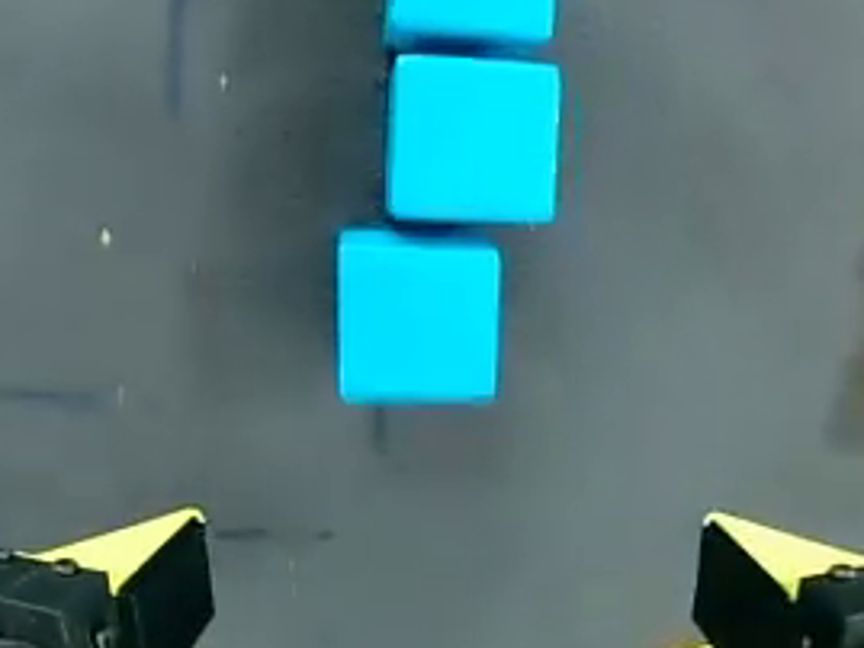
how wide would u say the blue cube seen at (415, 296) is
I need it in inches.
1.2 in
